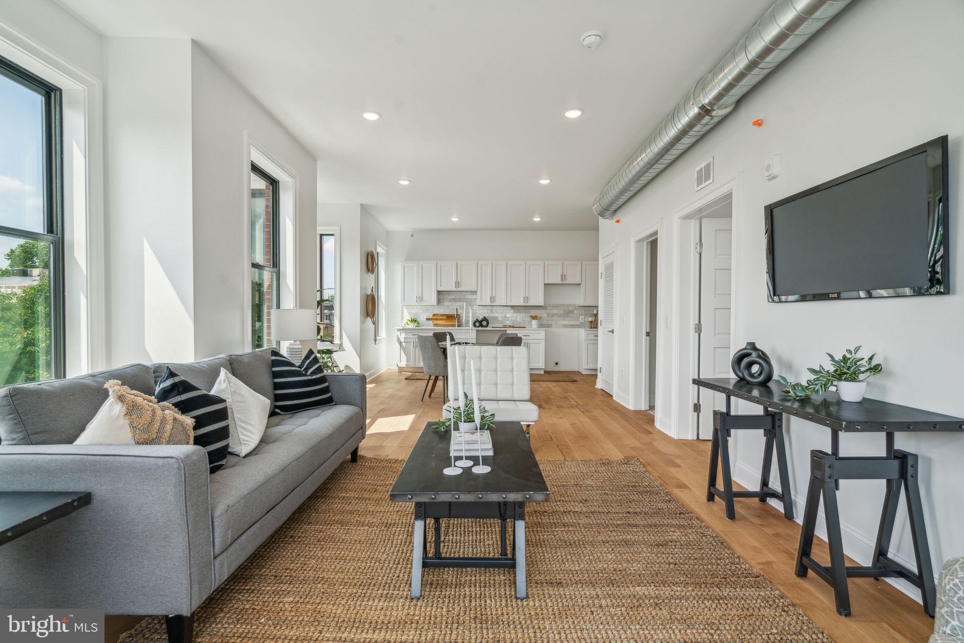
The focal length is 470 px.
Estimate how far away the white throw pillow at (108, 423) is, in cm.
165.0
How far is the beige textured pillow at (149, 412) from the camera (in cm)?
173.1
